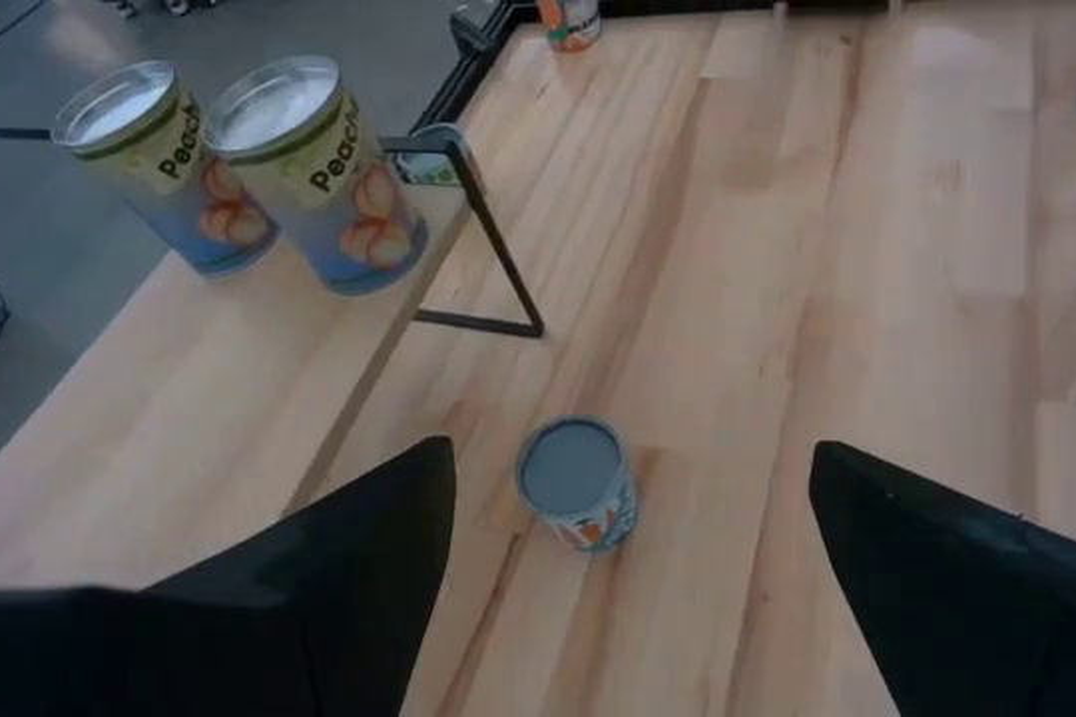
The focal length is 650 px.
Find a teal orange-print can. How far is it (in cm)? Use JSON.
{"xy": [574, 484], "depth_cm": 35.9}
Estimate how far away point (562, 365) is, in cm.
47.0
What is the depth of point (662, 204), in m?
0.540
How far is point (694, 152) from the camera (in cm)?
56.7
